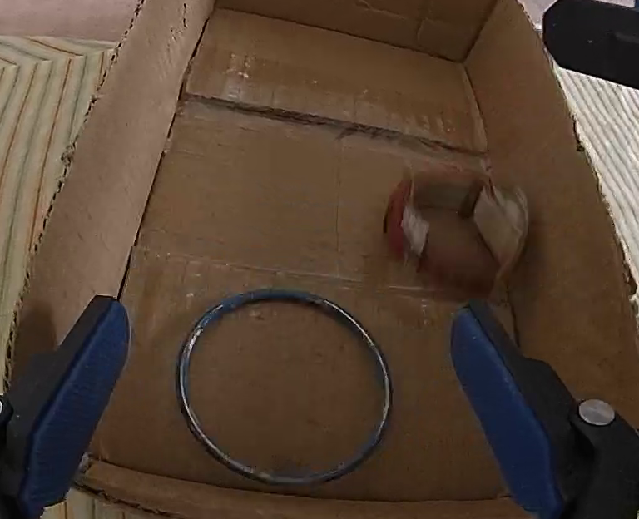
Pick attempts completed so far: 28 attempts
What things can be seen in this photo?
There is an open cardboard box with a metal ring and a blurry reddish-brown hollow object in it, striped fabric around it, and blue and black gripper fingers.
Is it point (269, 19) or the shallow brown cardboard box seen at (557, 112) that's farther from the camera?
point (269, 19)
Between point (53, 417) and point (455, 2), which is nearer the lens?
point (53, 417)
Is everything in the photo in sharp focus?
No, the picture is somewhat soft, and the reddish-brown object on the right is blurred.
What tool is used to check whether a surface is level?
A spirit level
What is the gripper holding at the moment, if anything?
Nothing
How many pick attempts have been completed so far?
28 pick attempts have been completed so far.
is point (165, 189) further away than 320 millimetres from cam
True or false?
false
